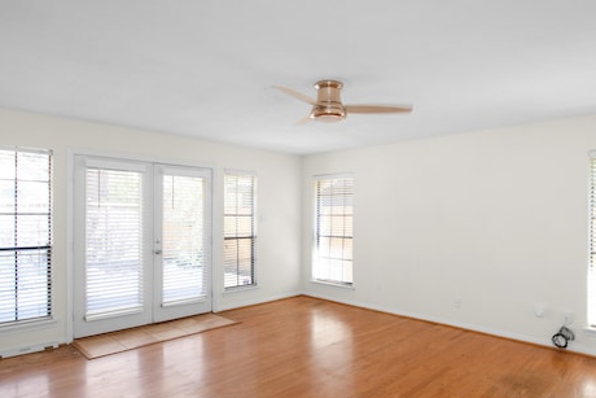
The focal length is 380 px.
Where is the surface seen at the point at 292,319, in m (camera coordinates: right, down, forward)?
(-0.06, 1.71, 5.44)

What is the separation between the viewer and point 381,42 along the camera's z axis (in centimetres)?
235

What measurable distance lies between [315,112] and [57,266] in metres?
3.55

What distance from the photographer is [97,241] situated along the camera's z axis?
4909 mm

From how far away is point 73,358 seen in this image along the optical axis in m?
4.18

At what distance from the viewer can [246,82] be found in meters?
3.17

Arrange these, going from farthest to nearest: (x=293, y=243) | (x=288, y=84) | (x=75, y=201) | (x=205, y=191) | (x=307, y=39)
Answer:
1. (x=293, y=243)
2. (x=205, y=191)
3. (x=75, y=201)
4. (x=288, y=84)
5. (x=307, y=39)

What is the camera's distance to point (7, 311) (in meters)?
4.35

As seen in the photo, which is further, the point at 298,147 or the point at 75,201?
the point at 298,147

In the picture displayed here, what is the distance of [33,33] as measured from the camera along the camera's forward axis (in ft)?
8.10

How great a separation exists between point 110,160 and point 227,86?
2.47 meters

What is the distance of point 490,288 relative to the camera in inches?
179

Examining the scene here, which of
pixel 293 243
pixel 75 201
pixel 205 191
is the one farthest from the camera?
pixel 293 243

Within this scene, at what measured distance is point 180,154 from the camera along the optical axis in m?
5.59

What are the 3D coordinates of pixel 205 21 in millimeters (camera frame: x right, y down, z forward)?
(-500, -981, 2200)

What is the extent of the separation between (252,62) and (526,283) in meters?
3.87

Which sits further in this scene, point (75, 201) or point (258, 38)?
point (75, 201)

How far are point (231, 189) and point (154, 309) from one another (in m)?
2.02

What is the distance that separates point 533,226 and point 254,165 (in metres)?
4.17

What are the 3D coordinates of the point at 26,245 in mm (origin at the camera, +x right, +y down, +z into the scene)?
(-2908, 510, 4477)

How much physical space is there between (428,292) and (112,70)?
4.47m

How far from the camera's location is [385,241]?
574 cm

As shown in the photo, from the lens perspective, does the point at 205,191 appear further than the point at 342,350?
Yes
